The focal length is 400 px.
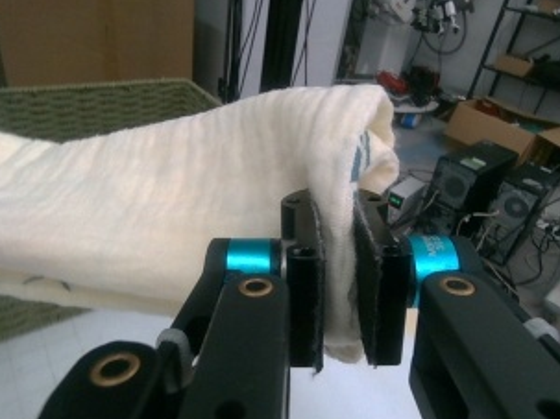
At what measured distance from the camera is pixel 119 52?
1644 millimetres

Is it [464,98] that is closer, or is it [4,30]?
[4,30]

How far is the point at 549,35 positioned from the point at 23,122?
125.82 inches

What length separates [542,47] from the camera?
2677 mm

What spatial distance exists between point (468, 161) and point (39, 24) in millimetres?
1668

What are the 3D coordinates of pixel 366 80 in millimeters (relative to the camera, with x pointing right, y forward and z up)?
(624, 2854, 925)

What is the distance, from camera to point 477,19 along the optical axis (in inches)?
114.46

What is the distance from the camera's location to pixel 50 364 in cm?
31.8

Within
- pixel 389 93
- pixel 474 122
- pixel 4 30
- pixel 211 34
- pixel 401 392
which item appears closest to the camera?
pixel 401 392

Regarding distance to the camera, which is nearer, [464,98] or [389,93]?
[389,93]

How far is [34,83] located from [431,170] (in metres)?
2.001

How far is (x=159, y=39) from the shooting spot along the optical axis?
171.7 cm

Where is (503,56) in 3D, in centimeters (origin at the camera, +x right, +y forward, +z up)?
(151.4, 266.2, 103.8)

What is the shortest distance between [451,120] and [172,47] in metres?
1.735

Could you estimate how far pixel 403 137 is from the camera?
2.699 meters

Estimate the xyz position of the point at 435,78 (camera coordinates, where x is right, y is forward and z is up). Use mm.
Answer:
(1208, 3080, 1019)

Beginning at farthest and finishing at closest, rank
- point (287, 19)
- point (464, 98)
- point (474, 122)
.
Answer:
point (464, 98) → point (474, 122) → point (287, 19)

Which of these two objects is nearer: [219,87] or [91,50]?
[91,50]

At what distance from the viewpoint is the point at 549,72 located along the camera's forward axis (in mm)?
2408

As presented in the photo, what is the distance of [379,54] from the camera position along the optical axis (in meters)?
2.843

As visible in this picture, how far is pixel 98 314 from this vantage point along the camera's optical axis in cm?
36.3

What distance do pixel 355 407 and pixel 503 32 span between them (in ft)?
10.774

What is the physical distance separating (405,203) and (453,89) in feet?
6.503
